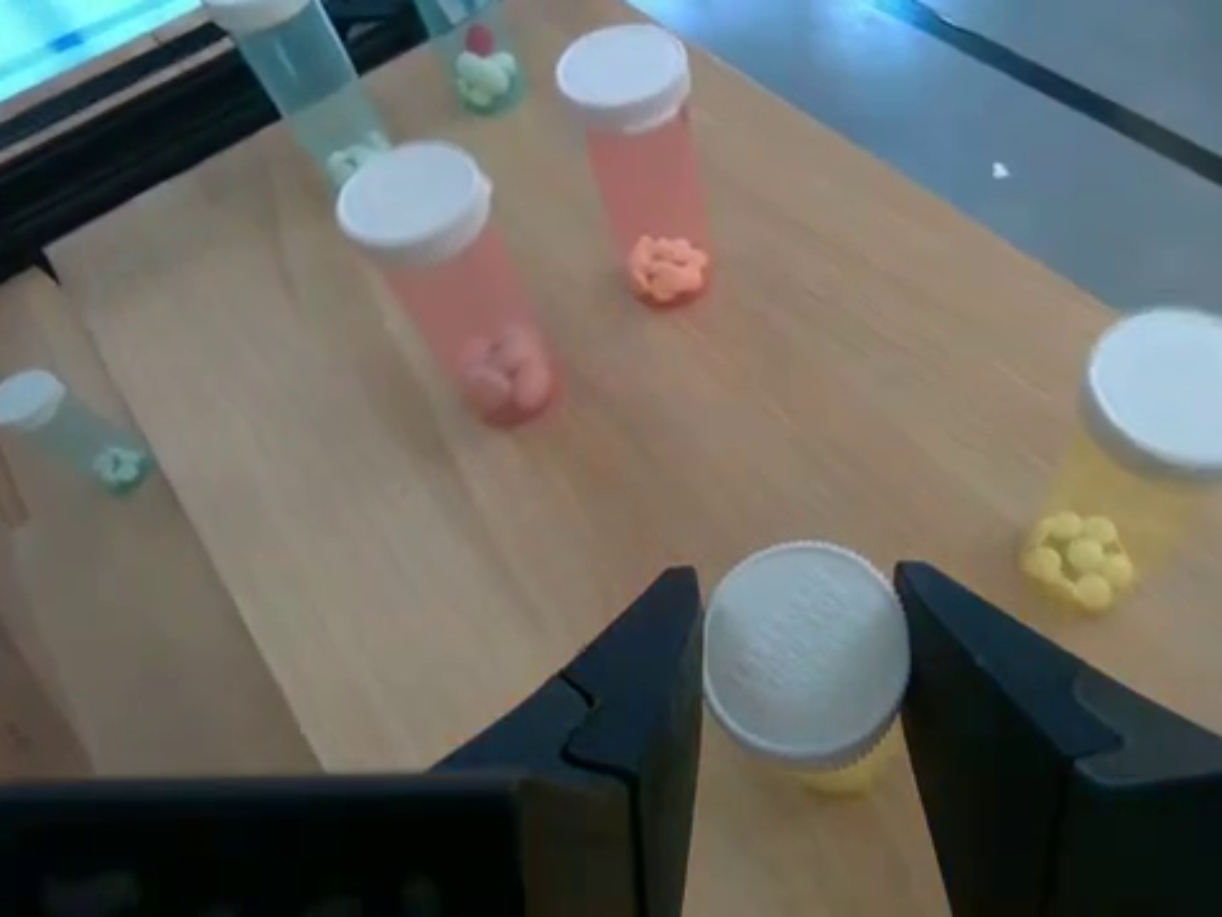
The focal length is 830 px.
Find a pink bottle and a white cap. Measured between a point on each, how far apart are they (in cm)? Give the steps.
Pink bottle: at (416, 199), depth ≈ 14.6 cm
White cap: at (625, 64), depth ≈ 15.9 cm
Offset in the image plane ≈ 4.7 cm
Depth offset = 15.9 − 14.6 = 1.3 cm
Straight-line distance = √(offset in the image plane² + depth offset²) = √(4.7² + 1.3²) = 4.9 cm
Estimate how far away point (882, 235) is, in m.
0.215
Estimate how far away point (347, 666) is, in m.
0.169
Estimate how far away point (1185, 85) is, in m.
1.635
